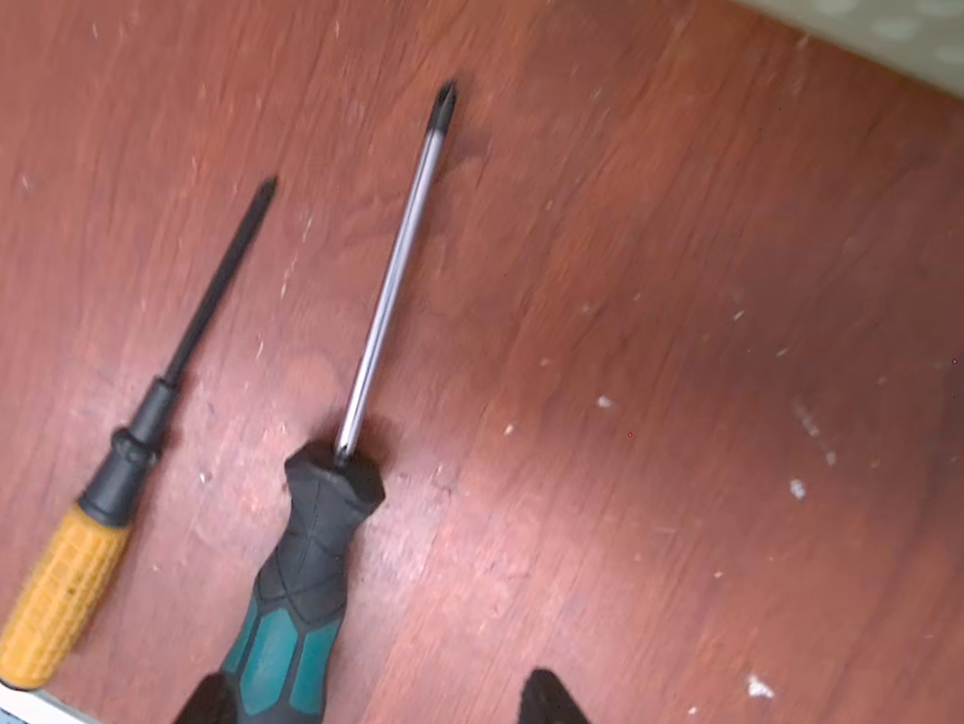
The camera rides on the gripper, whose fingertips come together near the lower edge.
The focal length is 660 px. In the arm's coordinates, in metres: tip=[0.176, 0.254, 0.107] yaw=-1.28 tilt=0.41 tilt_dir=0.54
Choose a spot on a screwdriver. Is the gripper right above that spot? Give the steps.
Screwdriver: at (67, 583)
Where the gripper would land: (430, 503)
Error right in the picture ≈ -0.103 m
Error up in the picture ≈ -0.021 m
Picture right, in the arm's axes = (cos(yaw), sin(yaw)) = (cos(-1.28), sin(-1.28)) = (0.287, -0.958)
Picture up, in the arm's axes = (-sin(yaw), cos(yaw)) = (0.958, 0.287)
Move = error right · picture right + error up · picture up = -0.103 · (0.287, -0.958) + (-0.021) · (0.958, 0.287) = (-0.050, 0.093) m
New position = tip + move = (0.176, 0.254) + (-0.050, 0.093) = (0.126, 0.347) m
Length of the move = √((-0.050)² + 0.093²) = 0.106 m
Lined up (within 0.02 m)? 0.106 ≥ 0.02, so no
